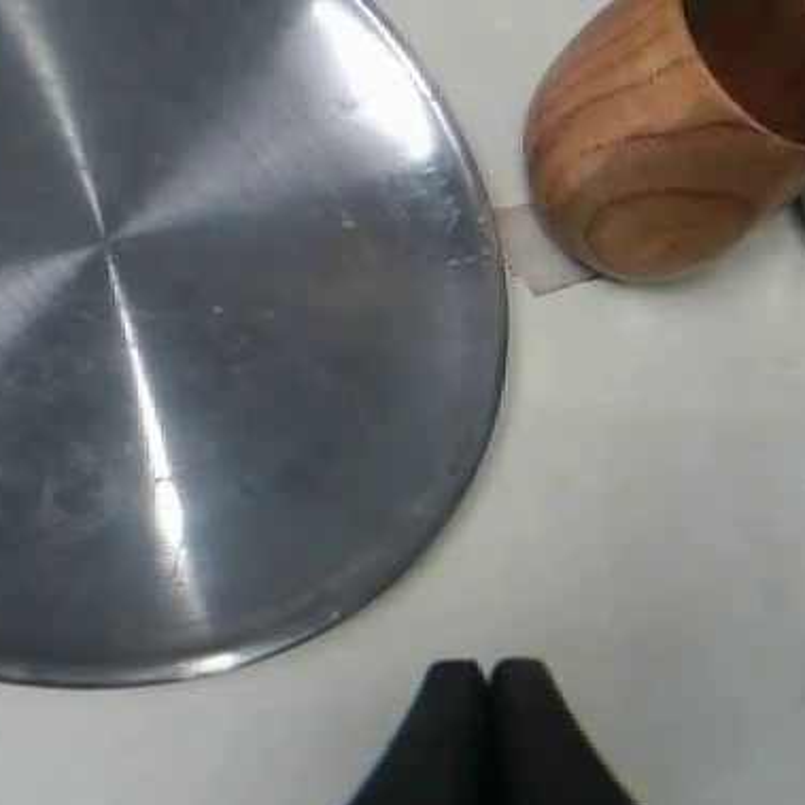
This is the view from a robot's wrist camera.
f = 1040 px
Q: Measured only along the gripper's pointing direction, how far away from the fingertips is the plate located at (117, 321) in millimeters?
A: Roughly 128 millimetres
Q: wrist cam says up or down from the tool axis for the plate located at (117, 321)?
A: Up
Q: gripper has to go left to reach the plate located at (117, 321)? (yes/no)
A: Yes
